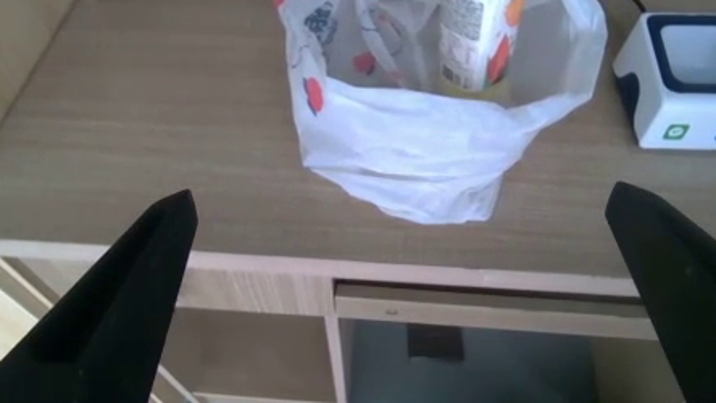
farther of the spot at 334,355 and the spot at 215,166 - The spot at 334,355.
distance from camera to the spot at 400,297 - 49.3 cm.
viewer distance to the spot at 695,139 - 46.1 cm.
